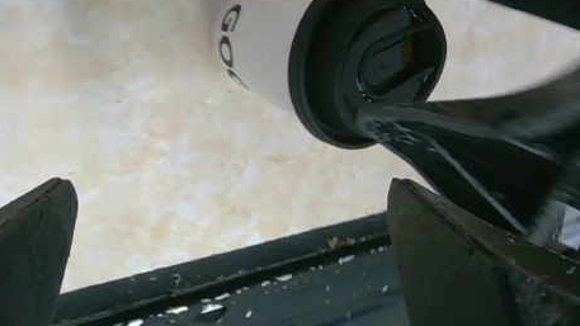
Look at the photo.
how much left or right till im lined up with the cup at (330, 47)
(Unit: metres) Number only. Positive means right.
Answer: +0.046
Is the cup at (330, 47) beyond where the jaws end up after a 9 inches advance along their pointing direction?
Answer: No
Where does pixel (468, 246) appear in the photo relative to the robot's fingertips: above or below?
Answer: Below
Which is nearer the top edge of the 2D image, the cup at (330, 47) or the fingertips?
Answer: The cup at (330, 47)
